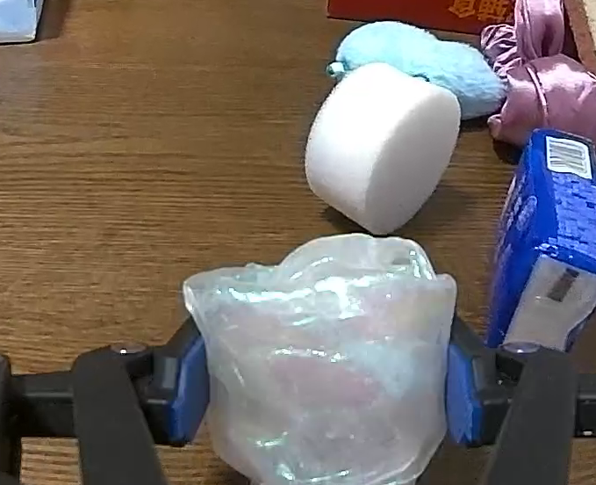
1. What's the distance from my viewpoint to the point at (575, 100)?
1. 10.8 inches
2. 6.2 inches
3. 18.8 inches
1. 10.8 inches
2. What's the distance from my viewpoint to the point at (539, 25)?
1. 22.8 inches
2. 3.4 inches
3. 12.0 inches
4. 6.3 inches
3. 12.0 inches
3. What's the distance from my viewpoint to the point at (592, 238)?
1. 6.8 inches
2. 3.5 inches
1. 6.8 inches
